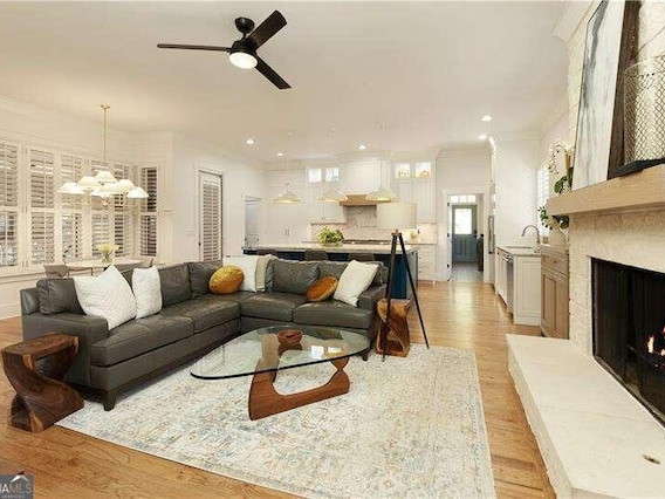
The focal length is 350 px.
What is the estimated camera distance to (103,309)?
2684mm

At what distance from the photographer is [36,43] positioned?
11.5ft

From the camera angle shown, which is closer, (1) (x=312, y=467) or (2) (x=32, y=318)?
(1) (x=312, y=467)

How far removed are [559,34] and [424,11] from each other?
1282mm

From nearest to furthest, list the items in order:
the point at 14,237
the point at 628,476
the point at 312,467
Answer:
the point at 628,476, the point at 312,467, the point at 14,237

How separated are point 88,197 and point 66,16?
3451 millimetres

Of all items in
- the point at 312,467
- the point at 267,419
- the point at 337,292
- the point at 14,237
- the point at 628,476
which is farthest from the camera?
the point at 14,237

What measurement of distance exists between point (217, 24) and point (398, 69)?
196 cm

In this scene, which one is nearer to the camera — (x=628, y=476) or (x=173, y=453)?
(x=628, y=476)

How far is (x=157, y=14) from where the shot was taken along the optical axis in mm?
3007

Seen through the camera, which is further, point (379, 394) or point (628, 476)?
point (379, 394)

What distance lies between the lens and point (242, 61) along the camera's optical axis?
2896 millimetres

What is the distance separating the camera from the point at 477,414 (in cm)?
234

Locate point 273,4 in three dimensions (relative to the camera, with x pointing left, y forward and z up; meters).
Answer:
(0.48, 2.86, 1.99)

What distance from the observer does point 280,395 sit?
2395 millimetres

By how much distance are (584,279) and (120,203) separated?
7.00 m

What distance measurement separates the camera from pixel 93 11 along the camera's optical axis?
2.97 metres

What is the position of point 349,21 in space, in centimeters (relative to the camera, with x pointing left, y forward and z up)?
(-15, 307, 199)

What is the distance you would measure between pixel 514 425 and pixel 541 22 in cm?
331

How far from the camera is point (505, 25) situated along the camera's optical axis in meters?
3.12

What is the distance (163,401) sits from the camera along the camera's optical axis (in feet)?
8.29

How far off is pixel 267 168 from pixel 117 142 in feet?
13.4

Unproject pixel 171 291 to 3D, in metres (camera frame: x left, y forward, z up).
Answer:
(1.66, 3.65, -0.43)
